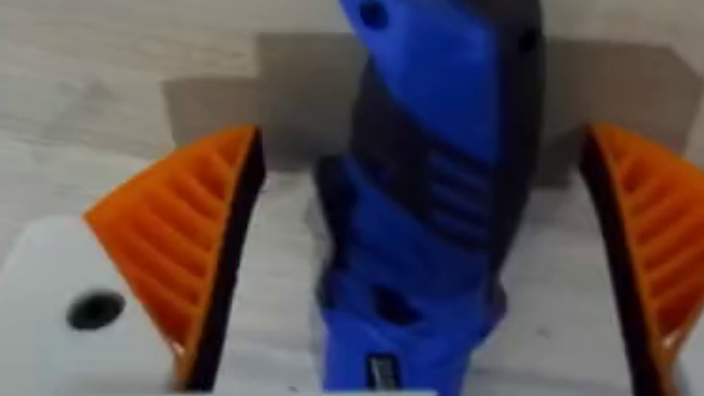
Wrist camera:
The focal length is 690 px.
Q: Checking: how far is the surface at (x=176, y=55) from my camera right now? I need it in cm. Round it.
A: ~19 centimetres
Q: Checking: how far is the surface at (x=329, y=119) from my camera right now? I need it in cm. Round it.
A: ~20 centimetres
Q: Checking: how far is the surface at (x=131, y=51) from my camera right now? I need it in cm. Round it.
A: ~20 centimetres
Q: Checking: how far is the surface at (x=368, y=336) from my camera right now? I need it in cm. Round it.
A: ~21 centimetres
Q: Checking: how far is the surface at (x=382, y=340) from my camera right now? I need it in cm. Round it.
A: ~20 centimetres
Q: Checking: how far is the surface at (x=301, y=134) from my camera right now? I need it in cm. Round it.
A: ~21 centimetres
